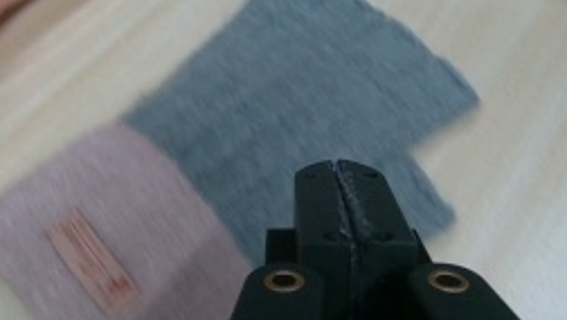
[request] Tell me the distance between the camera and the small tan label. [cm] Digits only.
[reply] 15.1
[request] How wide is the small tan label where the fingers would close on it (cm)? Digits only.
[reply] 1.2
